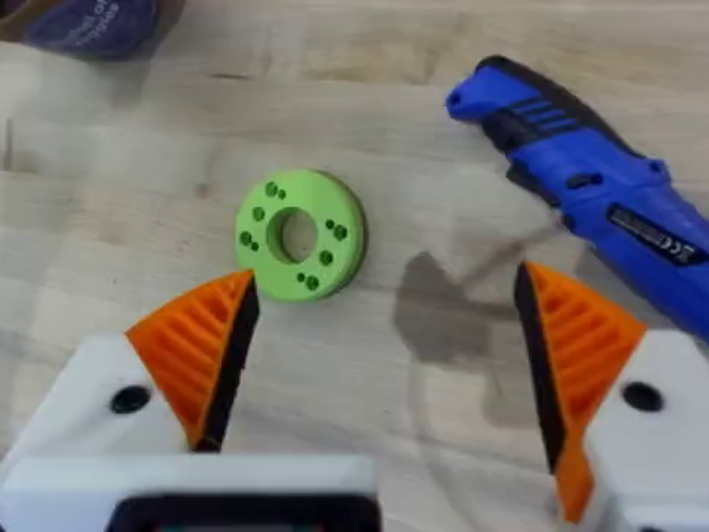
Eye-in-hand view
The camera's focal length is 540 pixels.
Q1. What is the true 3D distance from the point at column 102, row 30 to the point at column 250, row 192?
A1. 15.6 cm

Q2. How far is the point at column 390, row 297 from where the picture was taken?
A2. 35.3 cm

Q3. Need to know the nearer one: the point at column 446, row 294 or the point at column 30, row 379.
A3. the point at column 446, row 294

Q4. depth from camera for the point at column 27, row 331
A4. 47.0 cm

